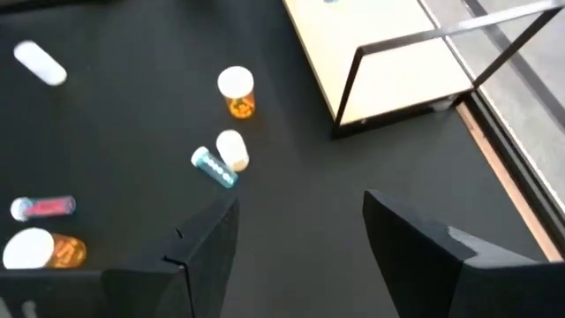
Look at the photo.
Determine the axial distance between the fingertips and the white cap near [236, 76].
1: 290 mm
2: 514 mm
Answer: 1
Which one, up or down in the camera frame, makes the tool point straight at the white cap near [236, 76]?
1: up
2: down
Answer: 1
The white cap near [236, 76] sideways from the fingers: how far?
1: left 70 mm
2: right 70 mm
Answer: 1
